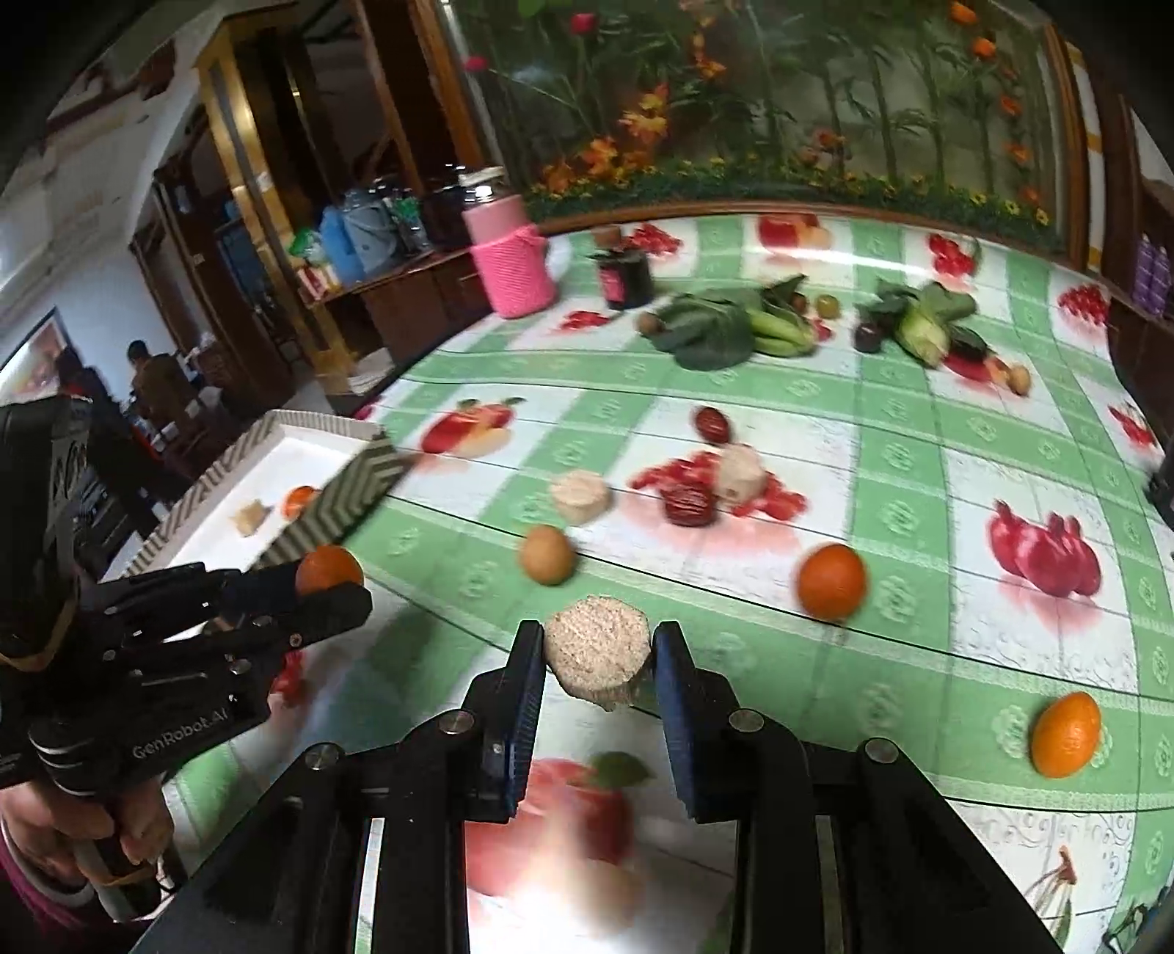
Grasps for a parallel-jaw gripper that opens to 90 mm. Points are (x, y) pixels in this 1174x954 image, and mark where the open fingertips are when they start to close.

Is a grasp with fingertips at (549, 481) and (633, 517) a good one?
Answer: Yes

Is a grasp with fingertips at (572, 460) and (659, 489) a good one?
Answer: No

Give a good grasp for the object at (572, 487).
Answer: [[535, 510], [636, 497]]

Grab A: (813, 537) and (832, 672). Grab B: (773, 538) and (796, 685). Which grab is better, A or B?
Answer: A

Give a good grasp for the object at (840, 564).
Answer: [[769, 579], [881, 618]]

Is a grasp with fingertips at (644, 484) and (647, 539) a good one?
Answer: No

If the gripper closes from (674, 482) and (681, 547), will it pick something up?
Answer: Yes

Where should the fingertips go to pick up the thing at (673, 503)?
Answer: [[674, 475], [695, 558]]

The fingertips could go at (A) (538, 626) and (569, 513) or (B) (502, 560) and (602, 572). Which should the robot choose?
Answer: B

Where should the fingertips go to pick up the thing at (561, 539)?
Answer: [[506, 586], [595, 544]]

